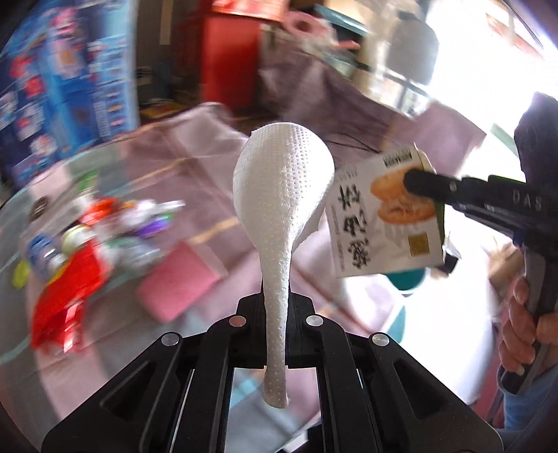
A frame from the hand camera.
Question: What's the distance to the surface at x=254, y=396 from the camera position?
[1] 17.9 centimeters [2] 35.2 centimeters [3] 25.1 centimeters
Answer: 1

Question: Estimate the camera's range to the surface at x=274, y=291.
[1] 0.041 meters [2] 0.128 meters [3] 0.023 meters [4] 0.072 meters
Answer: 4

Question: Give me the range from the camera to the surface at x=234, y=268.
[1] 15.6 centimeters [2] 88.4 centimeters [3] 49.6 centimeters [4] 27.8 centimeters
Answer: 4

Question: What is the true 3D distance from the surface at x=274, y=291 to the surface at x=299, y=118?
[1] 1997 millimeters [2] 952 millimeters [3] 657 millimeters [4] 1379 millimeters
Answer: 3

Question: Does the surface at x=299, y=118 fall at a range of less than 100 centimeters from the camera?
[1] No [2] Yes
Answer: 2

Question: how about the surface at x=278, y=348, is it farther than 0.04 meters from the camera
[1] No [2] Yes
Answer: 2

